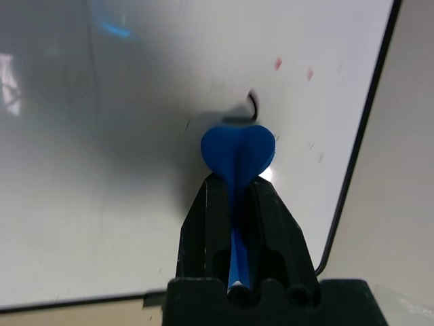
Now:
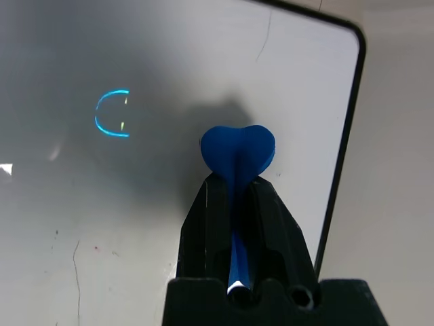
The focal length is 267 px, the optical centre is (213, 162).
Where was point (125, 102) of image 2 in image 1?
out of view
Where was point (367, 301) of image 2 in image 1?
on the gripper
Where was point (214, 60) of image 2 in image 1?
out of view
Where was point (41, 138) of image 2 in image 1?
out of view
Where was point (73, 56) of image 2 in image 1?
out of view
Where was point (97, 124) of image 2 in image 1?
out of view
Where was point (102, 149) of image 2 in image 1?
out of view
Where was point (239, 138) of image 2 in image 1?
moved
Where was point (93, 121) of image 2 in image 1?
out of view
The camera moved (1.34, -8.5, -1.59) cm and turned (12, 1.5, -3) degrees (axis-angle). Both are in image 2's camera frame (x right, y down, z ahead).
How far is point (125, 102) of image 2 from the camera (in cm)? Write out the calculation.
Same point in image 1: out of view, so can't triangulate
Estimated depth ≈ 12.6 cm
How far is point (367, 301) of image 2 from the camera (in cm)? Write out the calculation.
Same point in image 1: it moves with the camera, so can't triangulate
Estimated depth ≈ 6.3 cm
